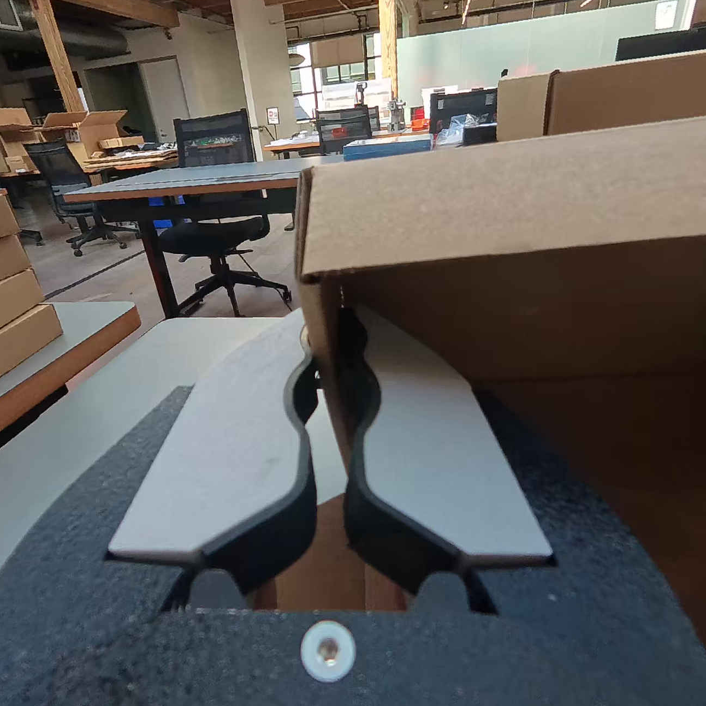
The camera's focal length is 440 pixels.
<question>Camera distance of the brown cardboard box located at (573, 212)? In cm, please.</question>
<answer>~8.6 cm.</answer>
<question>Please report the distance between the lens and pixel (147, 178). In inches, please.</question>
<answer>~81.0 in.</answer>
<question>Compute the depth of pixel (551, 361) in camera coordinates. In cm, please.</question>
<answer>~18.5 cm.</answer>
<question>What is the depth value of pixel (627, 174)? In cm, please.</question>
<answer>~8.9 cm.</answer>
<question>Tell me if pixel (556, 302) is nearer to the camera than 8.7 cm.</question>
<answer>No.</answer>
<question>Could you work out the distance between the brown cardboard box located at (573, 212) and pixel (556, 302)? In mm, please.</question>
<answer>~73 mm.</answer>
